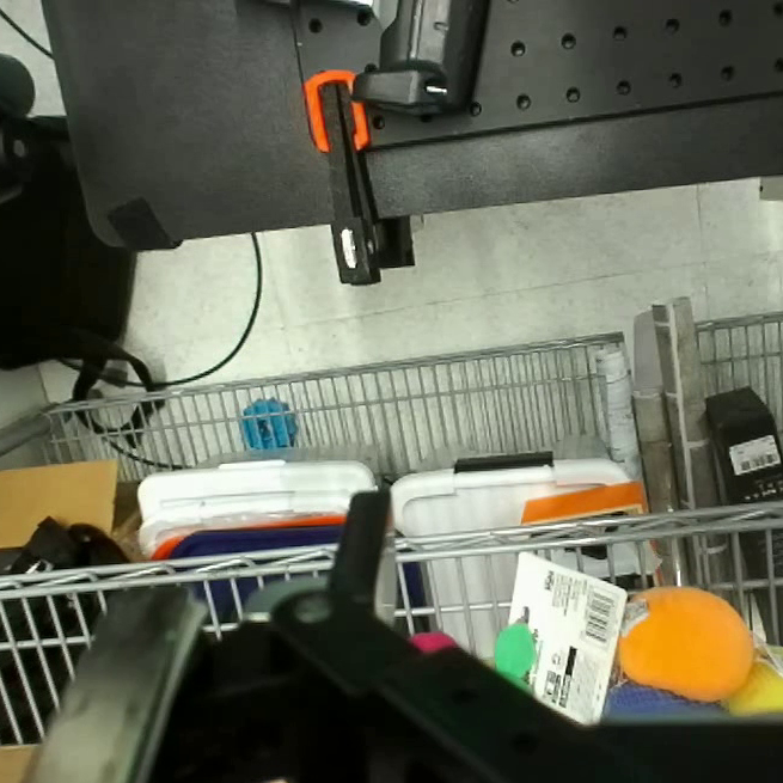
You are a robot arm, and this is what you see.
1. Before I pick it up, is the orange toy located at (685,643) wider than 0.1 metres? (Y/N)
N
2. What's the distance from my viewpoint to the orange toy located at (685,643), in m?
The camera is 0.529 metres from the orange toy located at (685,643).
